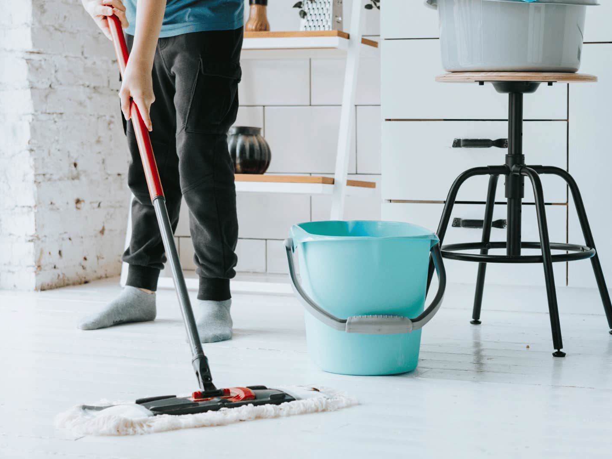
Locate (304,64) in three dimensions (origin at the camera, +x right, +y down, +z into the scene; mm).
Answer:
(-5, -548, 2794)

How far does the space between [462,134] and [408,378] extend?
829 millimetres

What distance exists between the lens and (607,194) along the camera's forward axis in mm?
2094

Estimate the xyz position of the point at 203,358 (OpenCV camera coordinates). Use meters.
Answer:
(-0.15, 0.19, 1.26)

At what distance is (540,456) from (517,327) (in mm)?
932

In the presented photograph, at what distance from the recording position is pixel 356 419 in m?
1.27

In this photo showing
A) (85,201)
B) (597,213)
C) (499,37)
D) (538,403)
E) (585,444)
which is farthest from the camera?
(85,201)

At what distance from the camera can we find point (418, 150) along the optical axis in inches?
85.1

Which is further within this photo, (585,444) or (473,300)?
(473,300)

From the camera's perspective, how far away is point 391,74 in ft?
7.14

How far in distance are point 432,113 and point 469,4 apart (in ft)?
1.59

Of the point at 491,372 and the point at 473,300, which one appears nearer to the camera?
the point at 491,372

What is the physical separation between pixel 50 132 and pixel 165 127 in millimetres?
844

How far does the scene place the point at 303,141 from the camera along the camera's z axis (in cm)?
283

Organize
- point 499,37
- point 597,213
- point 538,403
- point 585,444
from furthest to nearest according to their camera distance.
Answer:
1. point 597,213
2. point 499,37
3. point 538,403
4. point 585,444

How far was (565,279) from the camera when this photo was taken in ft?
7.00

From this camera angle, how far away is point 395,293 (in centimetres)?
150

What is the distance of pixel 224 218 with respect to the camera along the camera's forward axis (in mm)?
1808

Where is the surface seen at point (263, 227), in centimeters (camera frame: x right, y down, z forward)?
(-15, -1, 291)

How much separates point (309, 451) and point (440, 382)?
446mm

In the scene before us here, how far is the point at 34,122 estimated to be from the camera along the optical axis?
253 centimetres

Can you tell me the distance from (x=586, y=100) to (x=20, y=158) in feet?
5.34

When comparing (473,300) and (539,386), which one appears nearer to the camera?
(539,386)
